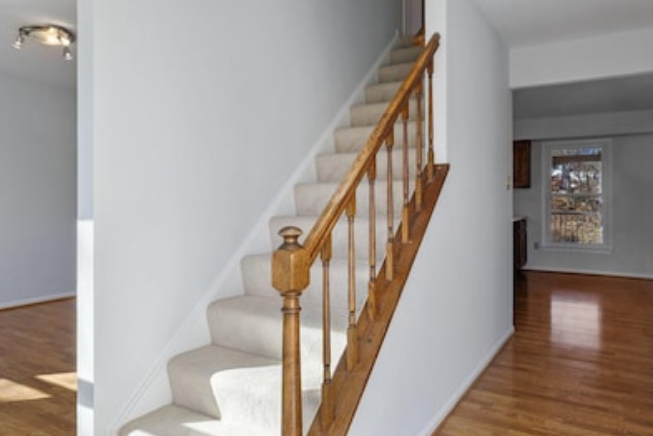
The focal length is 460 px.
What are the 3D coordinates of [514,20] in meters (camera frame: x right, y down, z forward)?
(1.29, -1.34, 2.95)

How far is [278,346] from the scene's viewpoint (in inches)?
82.0

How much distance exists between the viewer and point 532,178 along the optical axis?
7.11 meters

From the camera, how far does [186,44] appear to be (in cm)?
226

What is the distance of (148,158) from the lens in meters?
2.08

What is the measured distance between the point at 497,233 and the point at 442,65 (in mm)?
1477

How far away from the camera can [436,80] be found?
7.76 ft

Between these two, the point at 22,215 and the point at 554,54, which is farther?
the point at 22,215

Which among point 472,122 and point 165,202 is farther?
point 472,122

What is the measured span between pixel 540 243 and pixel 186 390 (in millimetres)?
6455

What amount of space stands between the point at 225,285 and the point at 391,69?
90.3 inches

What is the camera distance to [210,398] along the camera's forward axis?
1.99 m

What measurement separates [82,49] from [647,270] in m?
7.21

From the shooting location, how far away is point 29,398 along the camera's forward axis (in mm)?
2770

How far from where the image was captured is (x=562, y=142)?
22.4 ft

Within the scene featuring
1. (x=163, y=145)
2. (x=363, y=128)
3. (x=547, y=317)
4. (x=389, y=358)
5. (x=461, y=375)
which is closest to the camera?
(x=389, y=358)

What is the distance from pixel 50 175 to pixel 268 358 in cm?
452

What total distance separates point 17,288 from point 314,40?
420cm

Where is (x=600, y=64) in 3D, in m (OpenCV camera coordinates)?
(2.03, -1.14, 3.14)

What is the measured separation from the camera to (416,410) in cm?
206

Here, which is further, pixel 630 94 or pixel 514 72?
pixel 630 94

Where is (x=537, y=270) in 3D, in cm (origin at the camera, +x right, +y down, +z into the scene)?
(347, 85, 710)

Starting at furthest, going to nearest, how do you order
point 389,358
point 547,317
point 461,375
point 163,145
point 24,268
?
point 24,268, point 547,317, point 461,375, point 163,145, point 389,358
